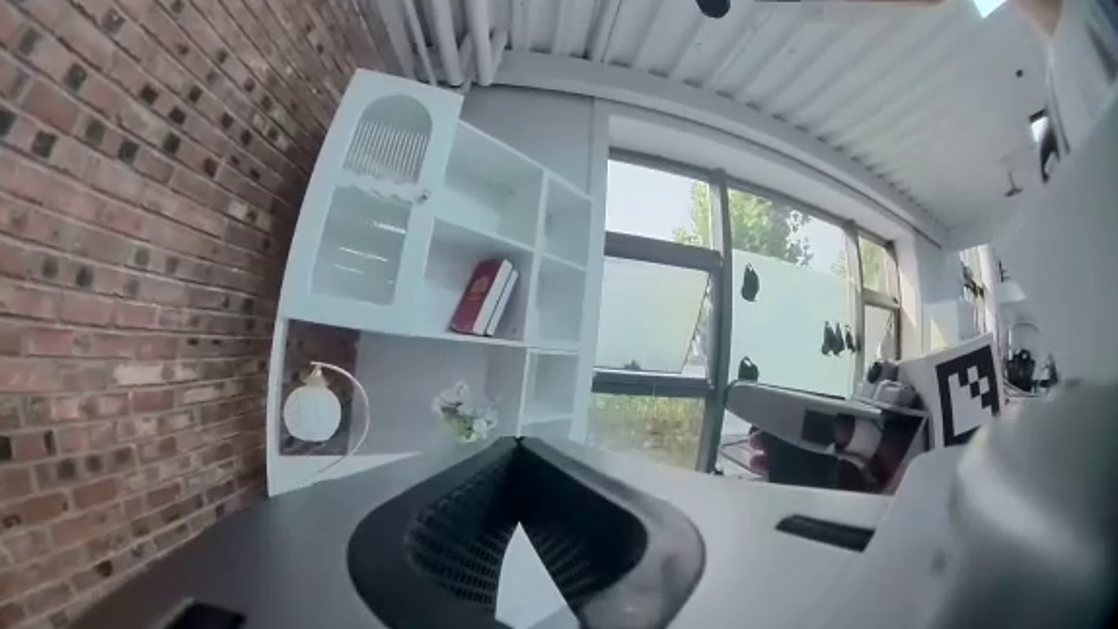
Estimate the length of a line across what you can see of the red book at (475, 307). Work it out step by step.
True size ≈ 26.1 cm
Edge pixels: (463, 332), (498, 262)
Size in pixels = √((498 − 463)² + (332 − 262)²) = 78 px
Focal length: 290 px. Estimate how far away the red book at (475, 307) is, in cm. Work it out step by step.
Distance from the camera = focal length × true size ÷ size in pixels = 290 × 26.1 ÷ 78 = 97.0 cm
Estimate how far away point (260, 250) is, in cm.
66.3
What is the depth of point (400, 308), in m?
0.652
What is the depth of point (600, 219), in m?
1.432
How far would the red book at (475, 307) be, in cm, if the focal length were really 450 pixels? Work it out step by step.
Distance from the camera = focal length × true size ÷ size in pixels = 450 × 26.1 ÷ 78 = 150.6 cm
